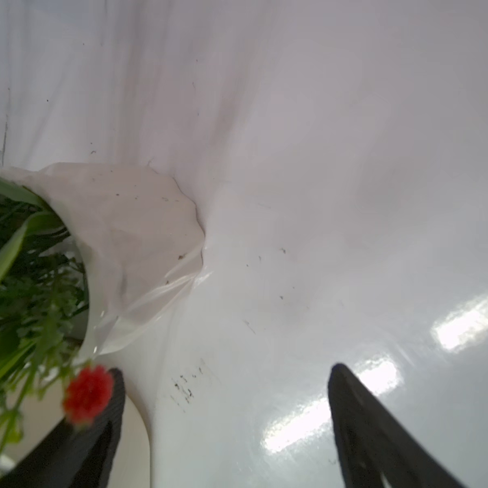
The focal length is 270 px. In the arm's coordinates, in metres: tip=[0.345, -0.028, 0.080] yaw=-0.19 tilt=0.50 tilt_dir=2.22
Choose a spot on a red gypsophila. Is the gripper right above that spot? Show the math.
Red gypsophila: pixel (89, 390)
Spot straight below the gripper: (270, 311)
Offset right in the image ≈ -0.031 m
Offset up in the image ≈ 0.009 m (as if seen from straight overhead; perspective puts the point's pixel below the landing spot)
Image right, in the arm's axes = (cos(yaw), sin(yaw)) = (cos(-0.19), sin(-0.19)) = (0.982, -0.189)
Image up, in the arm's axes = (-sin(yaw), cos(yaw)) = (0.189, 0.982)
Move = offset right * image right + offset up * image up = -0.031 * (0.982, -0.189) + 0.009 * (0.189, 0.982) = (-0.029, 0.015) m
Goal = tip + move = (0.345, -0.028) + (-0.029, 0.015) = (0.316, -0.013) m
Distance to move = sqrt((-0.029)^2 + 0.015^2) = 0.033 m
Lined up (within 0.02 m)? 0.033 >= 0.02, so no
